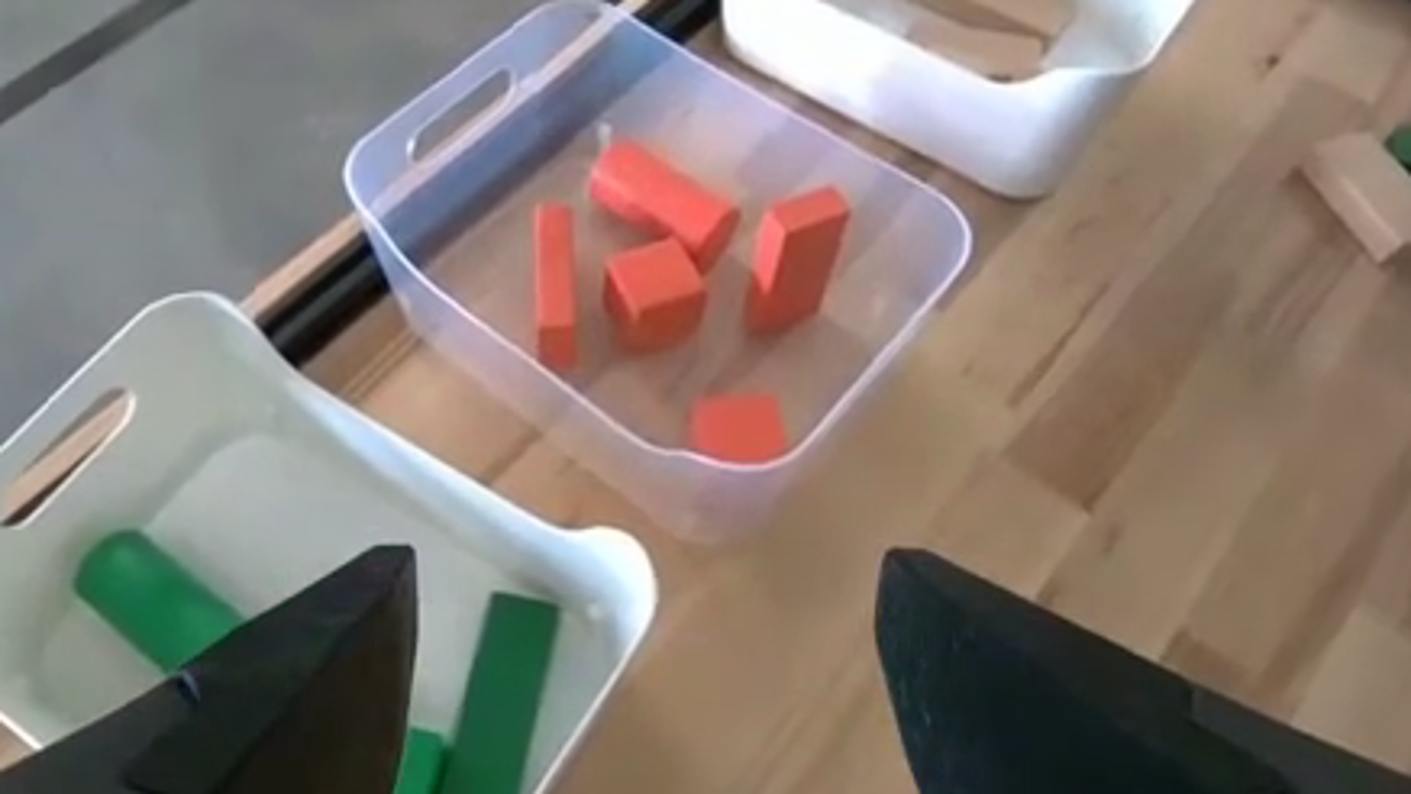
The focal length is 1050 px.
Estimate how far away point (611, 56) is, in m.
0.452
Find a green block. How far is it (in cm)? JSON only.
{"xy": [518, 637], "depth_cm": 35.2}
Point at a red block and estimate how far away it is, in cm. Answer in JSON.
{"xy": [805, 221], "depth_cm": 38.5}
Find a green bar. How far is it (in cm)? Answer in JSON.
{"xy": [137, 585], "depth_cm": 35.3}
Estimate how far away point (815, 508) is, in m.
0.397
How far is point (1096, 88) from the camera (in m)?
0.407
